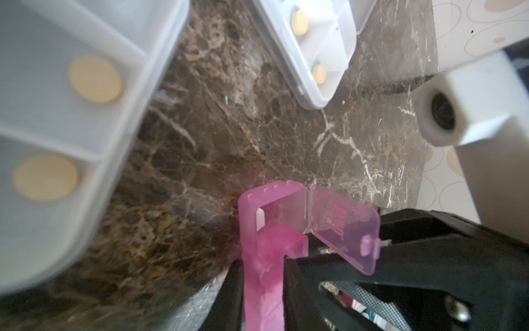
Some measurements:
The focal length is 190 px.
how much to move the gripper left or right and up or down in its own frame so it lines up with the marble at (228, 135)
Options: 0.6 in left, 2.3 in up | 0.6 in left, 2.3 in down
0.6 in left, 2.3 in up
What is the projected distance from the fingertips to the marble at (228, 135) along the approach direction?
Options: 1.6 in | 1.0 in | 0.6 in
1.0 in
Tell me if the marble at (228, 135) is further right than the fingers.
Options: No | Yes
No
